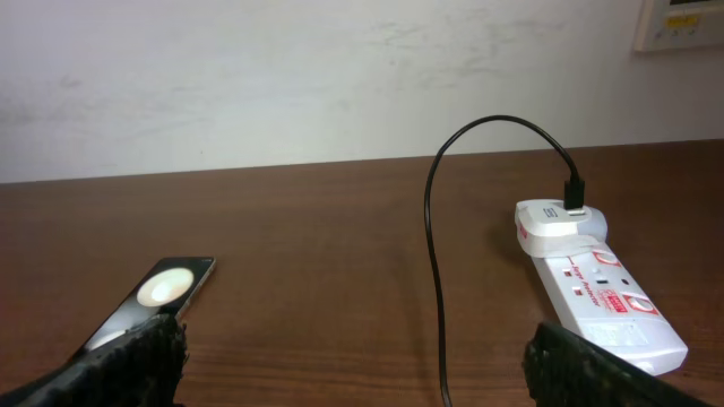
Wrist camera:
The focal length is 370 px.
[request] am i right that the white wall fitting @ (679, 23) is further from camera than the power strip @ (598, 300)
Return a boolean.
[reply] True
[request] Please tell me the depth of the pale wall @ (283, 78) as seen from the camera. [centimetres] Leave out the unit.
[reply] 57.2
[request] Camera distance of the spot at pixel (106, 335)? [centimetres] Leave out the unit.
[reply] 33.1
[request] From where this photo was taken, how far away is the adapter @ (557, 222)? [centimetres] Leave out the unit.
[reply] 31.7
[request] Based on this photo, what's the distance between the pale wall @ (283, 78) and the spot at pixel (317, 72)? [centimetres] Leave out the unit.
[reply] 5.5
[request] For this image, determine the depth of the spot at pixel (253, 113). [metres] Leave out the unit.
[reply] 0.604
